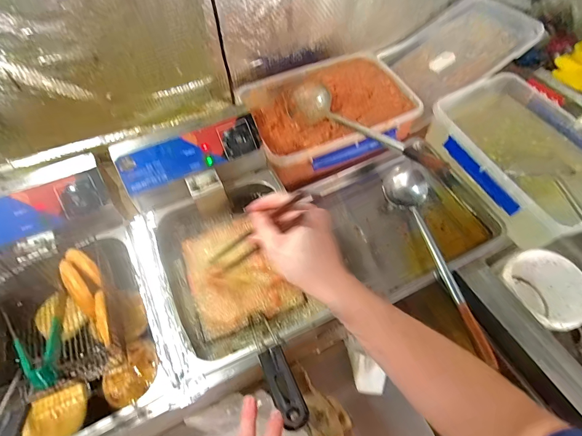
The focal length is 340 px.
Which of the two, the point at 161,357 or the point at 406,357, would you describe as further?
the point at 161,357

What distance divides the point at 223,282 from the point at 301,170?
33.1cm

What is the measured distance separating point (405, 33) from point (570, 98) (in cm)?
46.2

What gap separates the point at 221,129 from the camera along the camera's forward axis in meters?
0.630

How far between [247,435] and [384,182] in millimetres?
654

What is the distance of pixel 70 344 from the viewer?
0.540m

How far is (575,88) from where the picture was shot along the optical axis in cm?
82.4

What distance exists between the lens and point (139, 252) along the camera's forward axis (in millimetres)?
607

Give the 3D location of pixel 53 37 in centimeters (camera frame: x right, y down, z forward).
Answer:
(-44.8, -34.1, 64.5)

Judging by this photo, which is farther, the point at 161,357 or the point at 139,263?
the point at 139,263

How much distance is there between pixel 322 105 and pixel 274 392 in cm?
67.3

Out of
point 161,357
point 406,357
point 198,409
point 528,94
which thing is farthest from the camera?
point 528,94

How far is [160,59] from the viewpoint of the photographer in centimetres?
77.1

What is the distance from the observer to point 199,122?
94.7 cm

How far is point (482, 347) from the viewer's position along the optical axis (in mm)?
619

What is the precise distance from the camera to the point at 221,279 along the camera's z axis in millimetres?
589

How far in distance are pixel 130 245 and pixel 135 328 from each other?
145 mm

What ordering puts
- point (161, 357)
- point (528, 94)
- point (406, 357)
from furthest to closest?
1. point (528, 94)
2. point (161, 357)
3. point (406, 357)

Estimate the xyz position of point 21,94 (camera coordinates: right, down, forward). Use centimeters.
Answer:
(-54.6, -25.0, 69.2)

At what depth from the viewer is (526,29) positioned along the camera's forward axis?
2.739 feet

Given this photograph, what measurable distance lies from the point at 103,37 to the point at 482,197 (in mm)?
894

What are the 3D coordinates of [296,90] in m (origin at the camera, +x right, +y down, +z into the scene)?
(0.013, -0.326, 0.871)

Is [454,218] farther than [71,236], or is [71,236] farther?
[454,218]
